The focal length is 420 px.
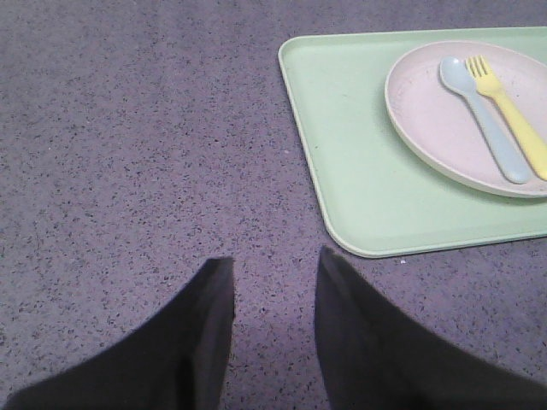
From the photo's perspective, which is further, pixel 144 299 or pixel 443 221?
pixel 443 221

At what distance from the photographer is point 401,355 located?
0.225ft

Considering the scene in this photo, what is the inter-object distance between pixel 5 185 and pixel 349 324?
33.2 cm

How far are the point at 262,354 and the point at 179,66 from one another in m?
0.296

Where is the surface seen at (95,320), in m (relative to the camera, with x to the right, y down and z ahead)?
(-0.116, 0.087, 0.273)

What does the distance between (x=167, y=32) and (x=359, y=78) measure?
21.5cm

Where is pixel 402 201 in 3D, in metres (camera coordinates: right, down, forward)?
(0.106, 0.013, 0.347)

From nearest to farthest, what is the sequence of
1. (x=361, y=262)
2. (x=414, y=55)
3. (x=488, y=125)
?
(x=361, y=262) < (x=488, y=125) < (x=414, y=55)

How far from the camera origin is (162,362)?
2.64 inches

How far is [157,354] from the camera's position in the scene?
69 mm

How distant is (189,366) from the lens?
72mm

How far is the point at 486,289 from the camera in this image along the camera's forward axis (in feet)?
1.008

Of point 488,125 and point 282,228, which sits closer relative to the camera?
point 282,228

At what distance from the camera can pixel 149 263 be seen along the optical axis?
299 mm

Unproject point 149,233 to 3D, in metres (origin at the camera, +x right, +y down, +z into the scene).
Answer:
(-0.093, 0.036, 0.313)

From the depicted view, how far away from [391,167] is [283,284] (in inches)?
5.78

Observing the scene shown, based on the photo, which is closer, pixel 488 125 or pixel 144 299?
pixel 144 299

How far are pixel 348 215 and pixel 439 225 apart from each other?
0.238ft

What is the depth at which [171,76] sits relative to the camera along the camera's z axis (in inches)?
16.57

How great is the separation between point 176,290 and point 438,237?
20.1cm

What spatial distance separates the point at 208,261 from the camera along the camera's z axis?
11.1 centimetres

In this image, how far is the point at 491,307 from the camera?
299mm

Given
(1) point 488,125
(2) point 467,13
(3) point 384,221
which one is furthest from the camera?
(2) point 467,13
